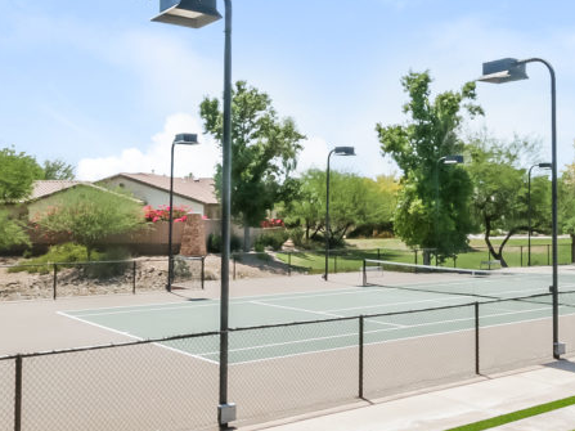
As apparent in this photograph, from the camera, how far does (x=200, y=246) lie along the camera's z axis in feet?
165

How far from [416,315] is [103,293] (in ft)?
53.9

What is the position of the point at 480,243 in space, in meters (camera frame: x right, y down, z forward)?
(20.16, 2.99, 73.48)

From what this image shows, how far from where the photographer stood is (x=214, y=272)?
4189cm

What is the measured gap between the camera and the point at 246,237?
57.7 m

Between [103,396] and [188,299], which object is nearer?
[103,396]

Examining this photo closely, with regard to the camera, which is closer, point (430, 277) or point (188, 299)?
point (188, 299)

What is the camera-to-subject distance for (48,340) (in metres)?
20.1

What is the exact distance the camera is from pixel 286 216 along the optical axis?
64.1m

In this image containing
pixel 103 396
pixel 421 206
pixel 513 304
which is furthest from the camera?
pixel 421 206

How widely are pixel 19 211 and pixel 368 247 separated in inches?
1116

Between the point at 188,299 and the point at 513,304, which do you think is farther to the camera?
the point at 188,299

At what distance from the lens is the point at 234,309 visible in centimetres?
2583

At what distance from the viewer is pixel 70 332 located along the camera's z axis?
21.3 metres

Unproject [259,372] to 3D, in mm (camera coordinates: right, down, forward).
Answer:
(-445, 3062, 14634)

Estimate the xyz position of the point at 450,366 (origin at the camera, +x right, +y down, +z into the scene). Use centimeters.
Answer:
(331, 304, 1432)

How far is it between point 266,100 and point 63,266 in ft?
70.1

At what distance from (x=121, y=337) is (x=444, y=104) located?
29.6 meters

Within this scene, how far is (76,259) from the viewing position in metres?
42.3

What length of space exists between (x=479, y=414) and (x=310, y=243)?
56064 mm

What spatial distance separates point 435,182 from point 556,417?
115 ft

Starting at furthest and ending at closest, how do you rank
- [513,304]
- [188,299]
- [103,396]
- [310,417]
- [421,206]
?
[421,206], [188,299], [513,304], [103,396], [310,417]

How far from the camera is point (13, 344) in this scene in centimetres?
1959
